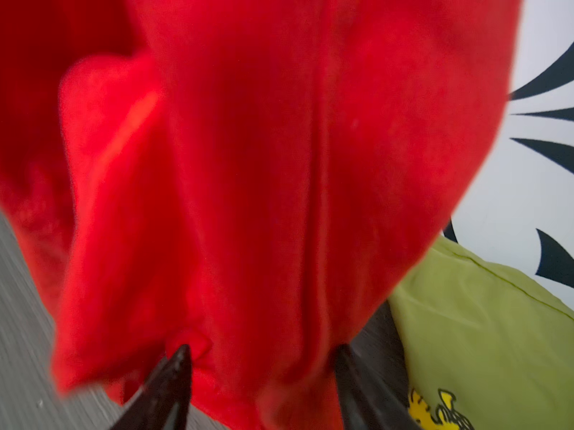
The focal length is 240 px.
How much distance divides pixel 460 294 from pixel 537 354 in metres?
0.061

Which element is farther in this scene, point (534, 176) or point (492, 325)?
point (534, 176)

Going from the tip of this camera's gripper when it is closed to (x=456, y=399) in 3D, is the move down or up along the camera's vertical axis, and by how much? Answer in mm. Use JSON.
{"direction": "down", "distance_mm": 72}

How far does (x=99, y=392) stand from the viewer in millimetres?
184

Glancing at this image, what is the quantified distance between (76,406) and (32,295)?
0.415ft

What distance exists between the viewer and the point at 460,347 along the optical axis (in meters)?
0.202

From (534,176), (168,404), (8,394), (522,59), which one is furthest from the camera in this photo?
(534,176)

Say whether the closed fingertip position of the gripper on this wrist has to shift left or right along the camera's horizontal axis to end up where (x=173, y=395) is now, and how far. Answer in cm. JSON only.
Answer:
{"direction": "left", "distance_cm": 2.4}

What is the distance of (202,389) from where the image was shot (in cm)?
10.8

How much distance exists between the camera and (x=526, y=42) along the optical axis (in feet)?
0.844

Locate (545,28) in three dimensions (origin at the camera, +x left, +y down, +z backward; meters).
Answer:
(-0.237, -0.162, -0.248)

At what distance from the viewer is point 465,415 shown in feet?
0.575

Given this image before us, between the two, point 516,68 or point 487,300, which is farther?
point 516,68

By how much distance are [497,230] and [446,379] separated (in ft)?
0.748

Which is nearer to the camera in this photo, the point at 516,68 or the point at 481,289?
the point at 481,289

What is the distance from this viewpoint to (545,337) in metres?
0.228

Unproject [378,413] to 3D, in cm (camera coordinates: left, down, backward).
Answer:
(-2.3, 4.7, -6.2)

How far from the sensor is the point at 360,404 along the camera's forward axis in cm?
7.2

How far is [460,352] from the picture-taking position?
20.0 centimetres

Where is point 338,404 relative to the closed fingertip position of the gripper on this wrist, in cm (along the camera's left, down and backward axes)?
(-3.0, 2.2, -0.7)

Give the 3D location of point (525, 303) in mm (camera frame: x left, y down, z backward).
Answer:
(-228, 80, -253)

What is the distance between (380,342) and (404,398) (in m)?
0.046

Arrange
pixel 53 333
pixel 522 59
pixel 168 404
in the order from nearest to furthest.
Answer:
pixel 168 404 → pixel 53 333 → pixel 522 59

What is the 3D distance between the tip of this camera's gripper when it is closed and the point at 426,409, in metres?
0.163

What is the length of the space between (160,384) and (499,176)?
387 mm

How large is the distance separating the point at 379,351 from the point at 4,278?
1.311 feet

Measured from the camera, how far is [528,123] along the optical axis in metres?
0.280
